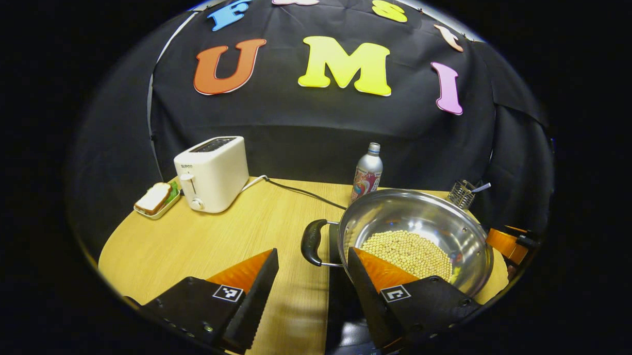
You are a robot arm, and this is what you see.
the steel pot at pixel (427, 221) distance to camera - 25 centimeters
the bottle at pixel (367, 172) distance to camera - 35 centimeters
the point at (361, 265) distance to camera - 11 centimeters
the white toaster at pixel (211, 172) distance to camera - 28 centimeters
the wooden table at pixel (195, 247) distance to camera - 23 centimeters
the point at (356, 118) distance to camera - 52 centimeters
